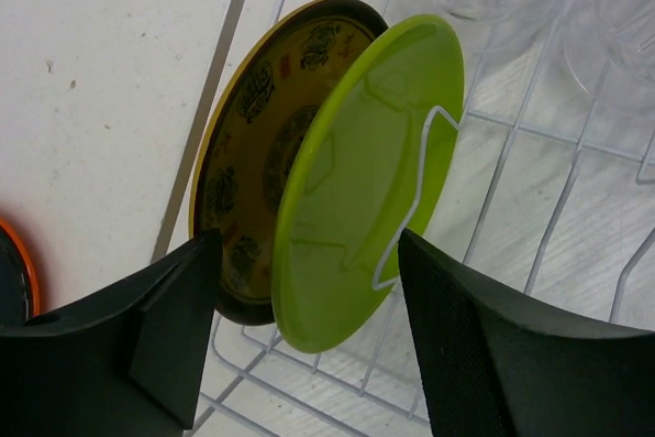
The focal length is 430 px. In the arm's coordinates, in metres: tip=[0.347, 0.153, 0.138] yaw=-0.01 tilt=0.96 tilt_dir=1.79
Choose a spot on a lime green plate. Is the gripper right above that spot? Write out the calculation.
Lime green plate: at (348, 196)
Going straight down, the gripper lands at: (308, 232)
Offset right in the image ≈ 0.011 m
Offset up in the image ≈ 0.012 m
Image right, in the arm's axes = (cos(yaw), sin(yaw)) = (cos(-0.01), sin(-0.01)) = (1.000, -0.010)
Image up, in the arm's axes = (-sin(yaw), cos(yaw)) = (0.010, 1.000)
Move = offset right * image right + offset up * image up = 0.011 * (1.000, -0.010) + 0.012 * (0.010, 1.000) = (0.011, 0.012) m
Goal = tip + move = (0.347, 0.153) + (0.011, 0.012) = (0.358, 0.165) m
Length of the move = sqrt(0.011^2 + 0.012^2) = 0.016 m
Lined up (within 0.02 m)? 0.016 < 0.02, so yes
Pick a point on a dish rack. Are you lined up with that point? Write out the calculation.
Dish rack: at (546, 206)
Going straight down, the gripper lands at: (308, 232)
Offset right in the image ≈ 0.097 m
Offset up in the image ≈ 0.007 m
Image right, in the arm's axes = (cos(yaw), sin(yaw)) = (cos(-0.01), sin(-0.01)) = (1.000, -0.010)
Image up, in the arm's axes = (-sin(yaw), cos(yaw)) = (0.010, 1.000)
Move = offset right * image right + offset up * image up = 0.097 * (1.000, -0.010) + 0.007 * (0.010, 1.000) = (0.097, 0.006) m
Goal = tip + move = (0.347, 0.153) + (0.097, 0.006) = (0.444, 0.159) m
Length of the move = sqrt(0.097^2 + 0.006^2) = 0.097 m
Lined up (within 0.02 m)? 0.097 >= 0.02, so no
